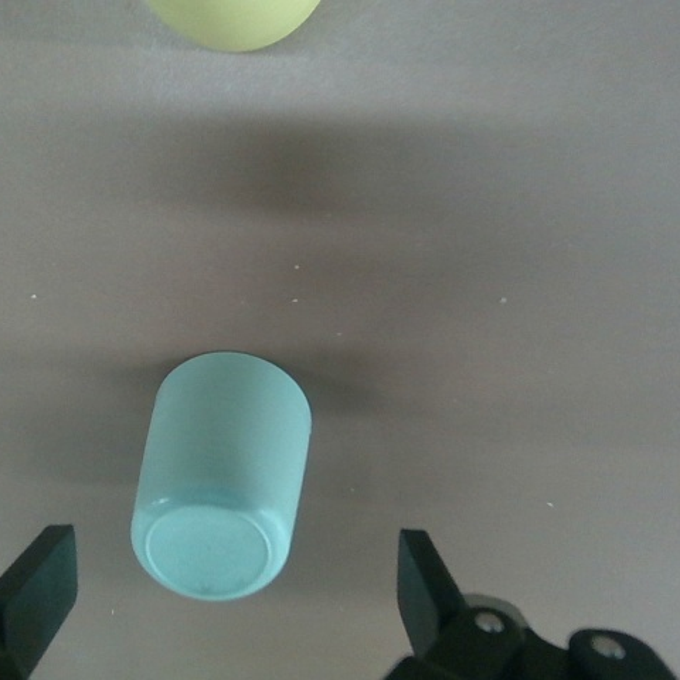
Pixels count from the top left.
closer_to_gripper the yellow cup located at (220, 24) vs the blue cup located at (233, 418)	blue cup
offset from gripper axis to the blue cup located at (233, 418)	0.6 cm to the left, 2.4 cm up
